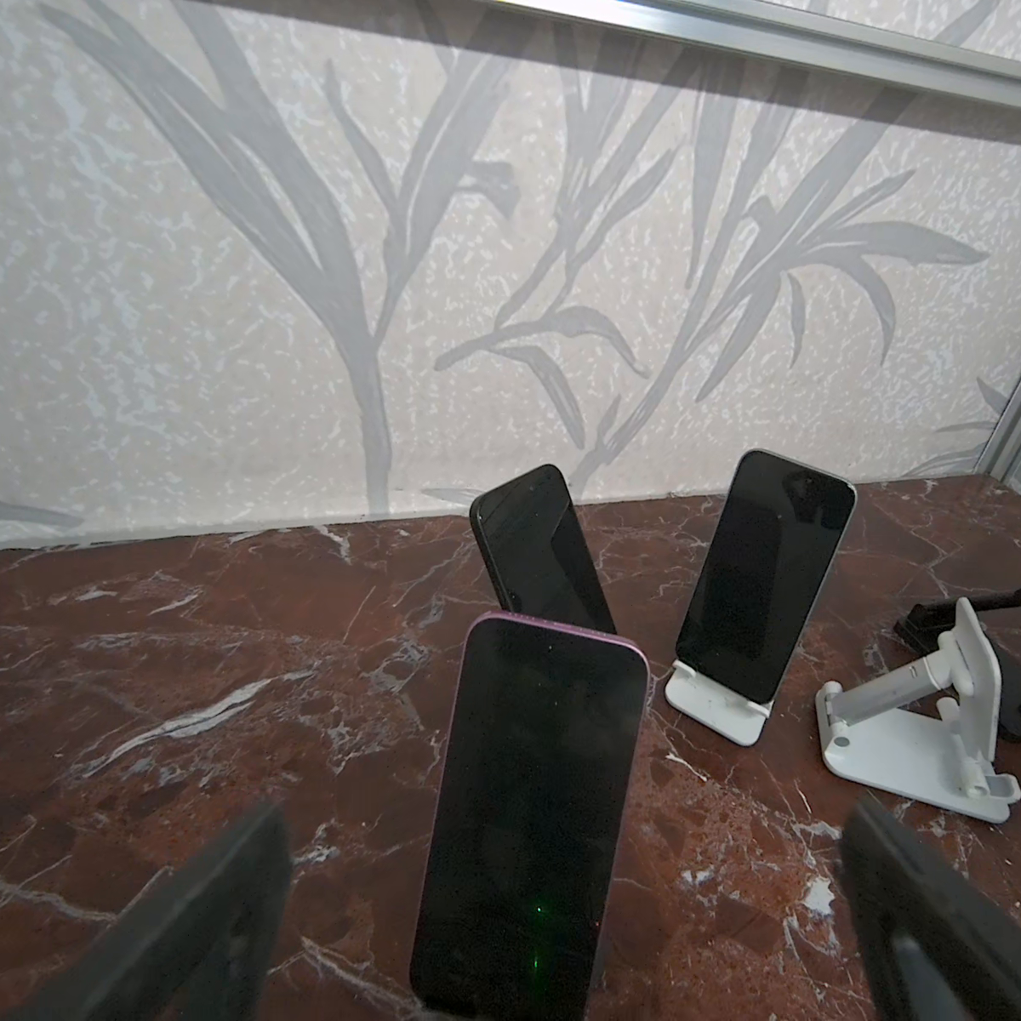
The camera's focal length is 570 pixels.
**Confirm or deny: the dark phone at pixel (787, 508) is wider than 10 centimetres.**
nope

